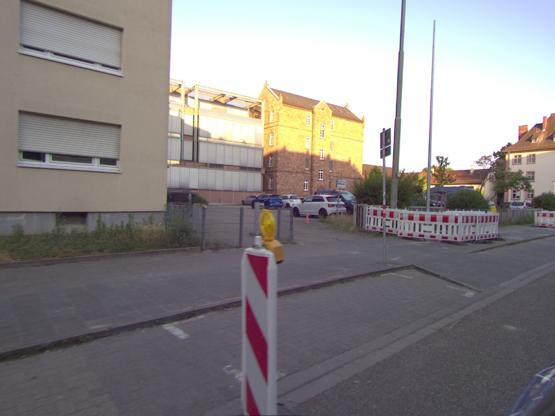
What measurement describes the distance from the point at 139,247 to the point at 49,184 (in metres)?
3.49

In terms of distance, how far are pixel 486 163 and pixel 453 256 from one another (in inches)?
915

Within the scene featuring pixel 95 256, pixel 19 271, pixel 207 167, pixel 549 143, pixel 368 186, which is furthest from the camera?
pixel 549 143

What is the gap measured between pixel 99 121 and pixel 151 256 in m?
4.77

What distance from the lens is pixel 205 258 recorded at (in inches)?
303

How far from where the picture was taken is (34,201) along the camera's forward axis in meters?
8.89

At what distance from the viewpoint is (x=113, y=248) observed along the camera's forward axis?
7631 mm

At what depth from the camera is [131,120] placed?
33.8 ft

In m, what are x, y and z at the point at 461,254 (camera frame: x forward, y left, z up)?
(9.82, -5.19, -1.26)

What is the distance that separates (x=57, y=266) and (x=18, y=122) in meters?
4.64

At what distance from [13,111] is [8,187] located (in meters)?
1.85

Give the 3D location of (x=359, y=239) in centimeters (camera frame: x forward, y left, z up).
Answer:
(1242, -294, -107)

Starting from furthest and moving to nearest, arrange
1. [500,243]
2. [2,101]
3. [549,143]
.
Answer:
[549,143] > [500,243] > [2,101]

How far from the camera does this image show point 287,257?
27.2ft

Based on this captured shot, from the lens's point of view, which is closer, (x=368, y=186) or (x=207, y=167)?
(x=368, y=186)

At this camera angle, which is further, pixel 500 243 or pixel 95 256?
pixel 500 243

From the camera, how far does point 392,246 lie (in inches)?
424

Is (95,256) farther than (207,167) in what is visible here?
No

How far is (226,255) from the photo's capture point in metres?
8.17

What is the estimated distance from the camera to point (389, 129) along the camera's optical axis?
8465 millimetres

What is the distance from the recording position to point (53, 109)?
906cm

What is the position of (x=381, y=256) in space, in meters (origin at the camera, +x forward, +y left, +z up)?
(8.96, -2.69, -1.20)

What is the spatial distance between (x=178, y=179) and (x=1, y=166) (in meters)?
40.8
